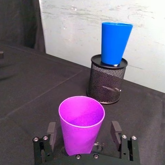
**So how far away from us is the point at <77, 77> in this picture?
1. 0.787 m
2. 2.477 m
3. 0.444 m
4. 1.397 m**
3

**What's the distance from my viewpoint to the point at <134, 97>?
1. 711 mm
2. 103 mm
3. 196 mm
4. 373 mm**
4

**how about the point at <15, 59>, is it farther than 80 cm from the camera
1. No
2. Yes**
1

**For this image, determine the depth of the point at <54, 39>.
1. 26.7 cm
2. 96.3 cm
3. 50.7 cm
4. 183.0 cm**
2

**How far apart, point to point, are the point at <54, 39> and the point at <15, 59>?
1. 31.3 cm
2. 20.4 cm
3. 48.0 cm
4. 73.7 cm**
3

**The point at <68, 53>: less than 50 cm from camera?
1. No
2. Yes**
1

